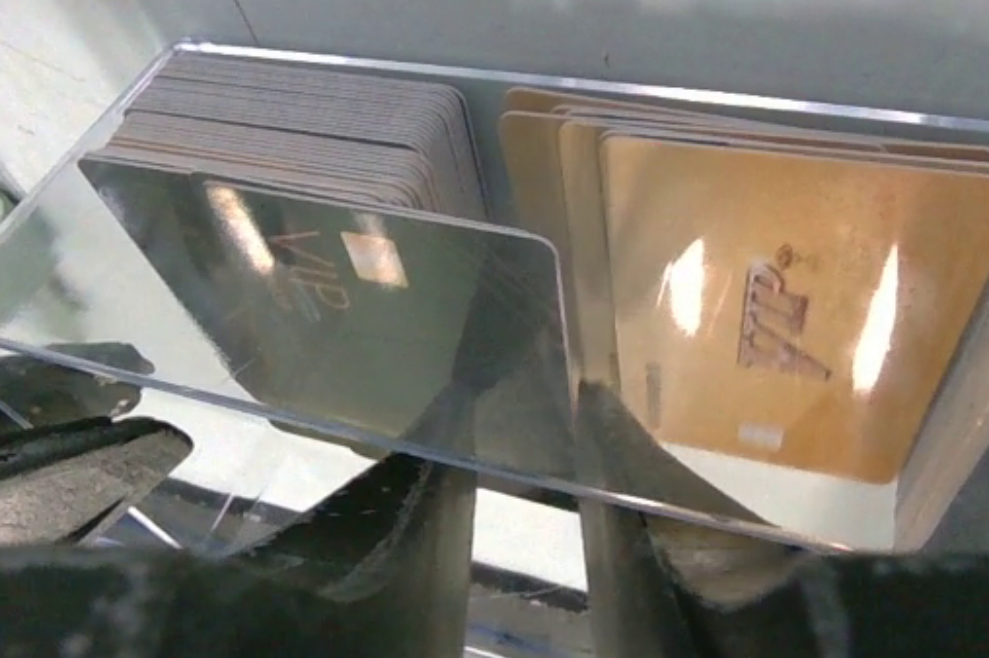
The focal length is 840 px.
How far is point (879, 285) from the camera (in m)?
0.120
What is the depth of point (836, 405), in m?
0.147
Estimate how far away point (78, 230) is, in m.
0.119
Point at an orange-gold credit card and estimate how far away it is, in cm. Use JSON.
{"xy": [799, 259], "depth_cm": 12.1}
